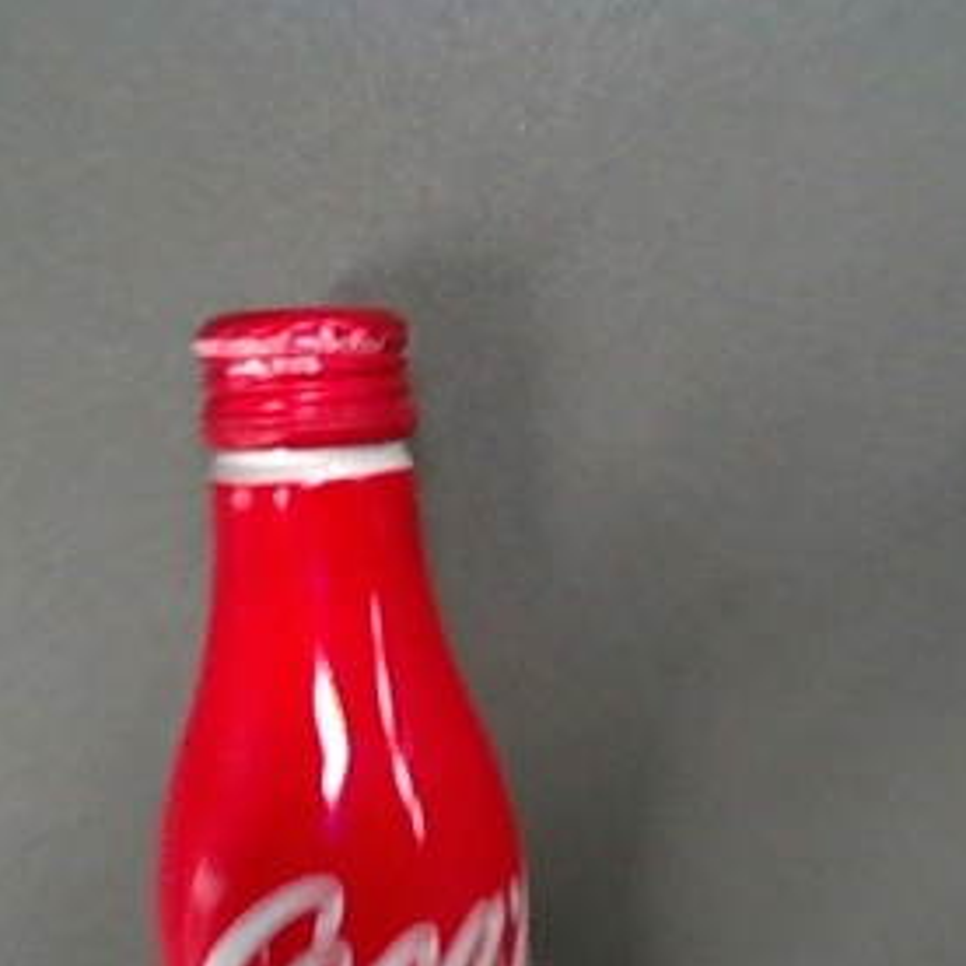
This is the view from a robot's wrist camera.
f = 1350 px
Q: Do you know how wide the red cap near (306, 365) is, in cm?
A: 1.7 cm.
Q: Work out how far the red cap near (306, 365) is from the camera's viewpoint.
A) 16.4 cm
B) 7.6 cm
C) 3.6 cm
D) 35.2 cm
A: A) 16.4 cm
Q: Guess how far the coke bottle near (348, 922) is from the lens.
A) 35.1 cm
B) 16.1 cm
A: B) 16.1 cm
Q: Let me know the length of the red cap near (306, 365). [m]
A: 0.025 m.
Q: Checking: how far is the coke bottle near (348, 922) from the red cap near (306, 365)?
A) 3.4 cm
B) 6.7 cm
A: B) 6.7 cm
